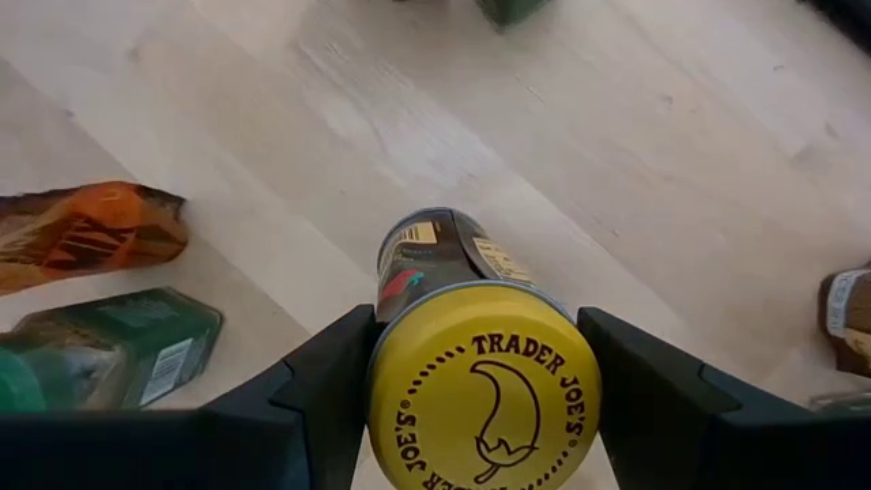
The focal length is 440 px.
[request] Give me the depth of the yellow lid.
a) 0.80 metres
b) 0.37 metres
c) 0.17 metres
d) 0.08 metres
[reply] d) 0.08 metres
